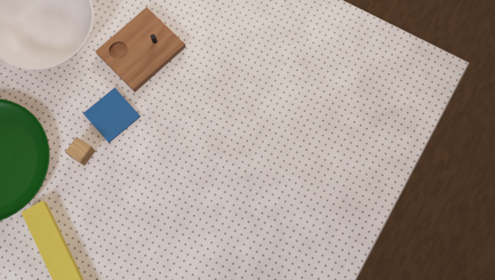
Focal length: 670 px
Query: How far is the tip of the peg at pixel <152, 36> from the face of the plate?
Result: 0.7 in
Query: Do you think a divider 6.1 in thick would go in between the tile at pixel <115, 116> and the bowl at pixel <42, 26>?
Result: no
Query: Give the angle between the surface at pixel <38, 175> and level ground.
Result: 20 deg
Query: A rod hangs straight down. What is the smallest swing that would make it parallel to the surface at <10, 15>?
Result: 50 deg
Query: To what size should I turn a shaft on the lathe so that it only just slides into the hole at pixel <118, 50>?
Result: 1.1 in
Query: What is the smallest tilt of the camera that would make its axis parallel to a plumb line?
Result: 16 deg
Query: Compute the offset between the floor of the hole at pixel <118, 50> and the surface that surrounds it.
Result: 0.3 in
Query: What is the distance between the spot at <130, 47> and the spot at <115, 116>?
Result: 4.2 in
